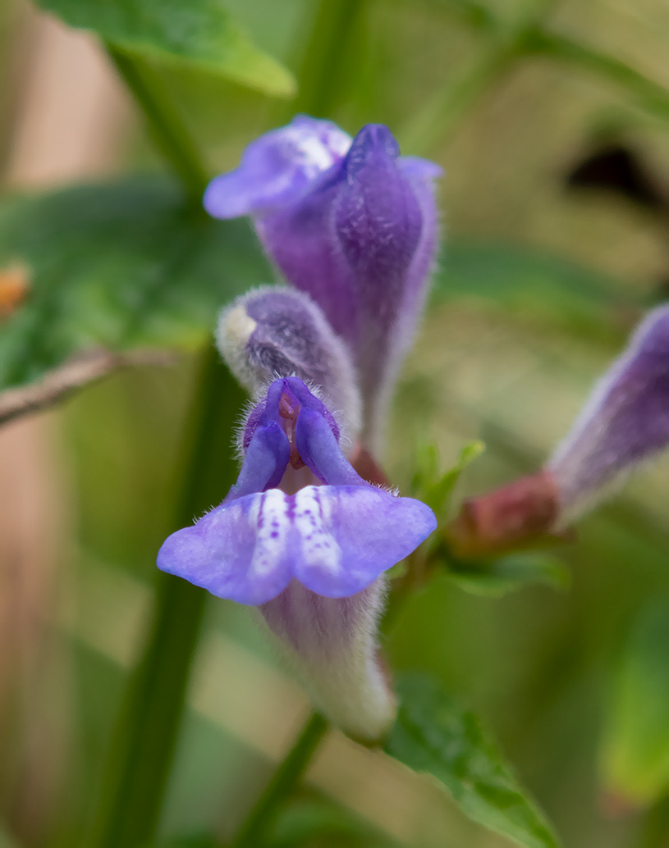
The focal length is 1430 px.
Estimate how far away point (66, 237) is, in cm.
5.8
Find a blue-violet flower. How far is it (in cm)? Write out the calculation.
Pixel: (345, 234)
Endpoints: (291, 123), (378, 441)
Size in pixels = √((378 - 291)² + (441 - 123)²) = 330 px
True size ≈ 1.1 cm
Depth = focal length · true size / size in pixels = 1430 · 1.1 / 330 = 4.8 cm
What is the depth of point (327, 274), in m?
0.049
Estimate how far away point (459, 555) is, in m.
0.050
